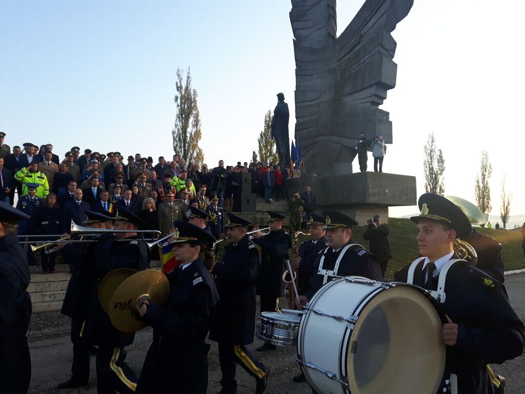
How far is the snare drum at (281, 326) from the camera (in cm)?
310.5
